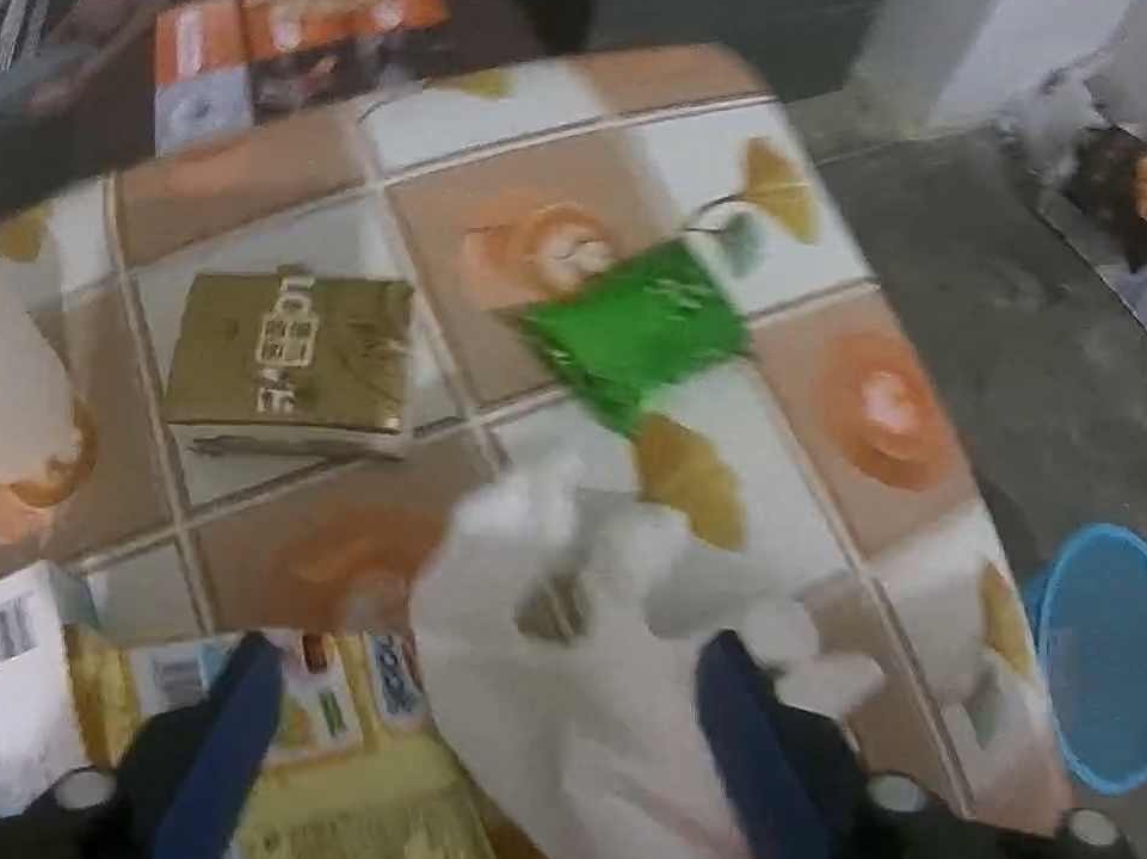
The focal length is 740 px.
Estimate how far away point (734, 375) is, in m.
0.245
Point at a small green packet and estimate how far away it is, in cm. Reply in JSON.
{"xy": [655, 321], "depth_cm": 23.0}
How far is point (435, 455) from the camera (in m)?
0.230
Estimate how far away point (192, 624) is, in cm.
20.8
